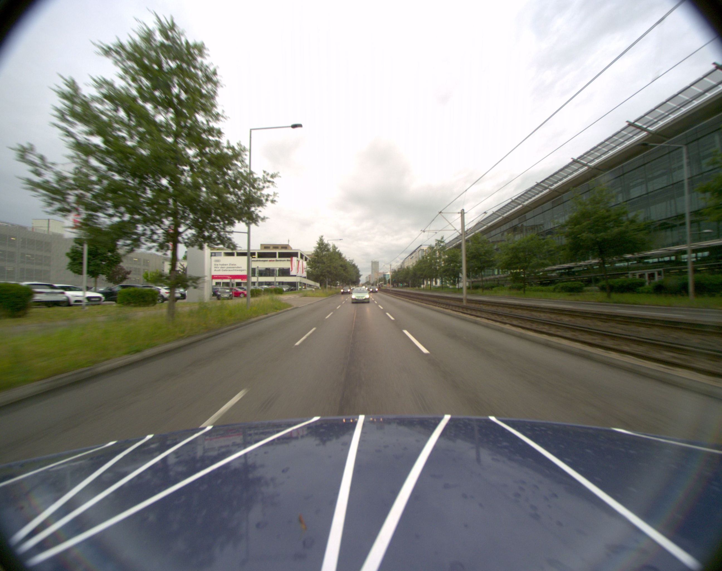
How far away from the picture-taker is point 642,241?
19847mm

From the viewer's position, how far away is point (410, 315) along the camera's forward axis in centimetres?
1397

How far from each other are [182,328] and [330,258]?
1504 inches

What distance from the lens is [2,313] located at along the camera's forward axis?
31.4 ft

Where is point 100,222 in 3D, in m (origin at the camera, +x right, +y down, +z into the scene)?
(-8.21, -2.07, 7.95)

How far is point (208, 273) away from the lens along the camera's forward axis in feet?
74.4

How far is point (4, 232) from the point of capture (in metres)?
42.6

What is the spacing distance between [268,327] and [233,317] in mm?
2240

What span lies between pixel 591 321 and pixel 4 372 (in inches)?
627

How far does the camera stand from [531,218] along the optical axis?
5260 cm

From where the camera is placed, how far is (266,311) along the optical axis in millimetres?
15191

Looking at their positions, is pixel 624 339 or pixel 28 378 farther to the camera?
pixel 624 339

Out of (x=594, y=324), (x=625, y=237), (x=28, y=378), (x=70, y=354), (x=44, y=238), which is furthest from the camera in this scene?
(x=44, y=238)

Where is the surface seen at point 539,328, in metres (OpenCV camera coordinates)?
(6.85, 1.55, 9.79)

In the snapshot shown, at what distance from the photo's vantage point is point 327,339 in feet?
26.9

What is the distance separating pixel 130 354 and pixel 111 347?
25.2 inches

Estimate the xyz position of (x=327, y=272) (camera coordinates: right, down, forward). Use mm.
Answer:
(-6148, -2808, 44531)

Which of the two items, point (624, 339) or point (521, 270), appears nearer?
point (624, 339)

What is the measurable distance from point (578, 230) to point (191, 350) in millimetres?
28735

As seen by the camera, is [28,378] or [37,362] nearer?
[28,378]

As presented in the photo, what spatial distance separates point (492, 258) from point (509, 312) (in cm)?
3456

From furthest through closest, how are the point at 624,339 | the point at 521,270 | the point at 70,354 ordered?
the point at 521,270
the point at 624,339
the point at 70,354

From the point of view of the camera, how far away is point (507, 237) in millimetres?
35037
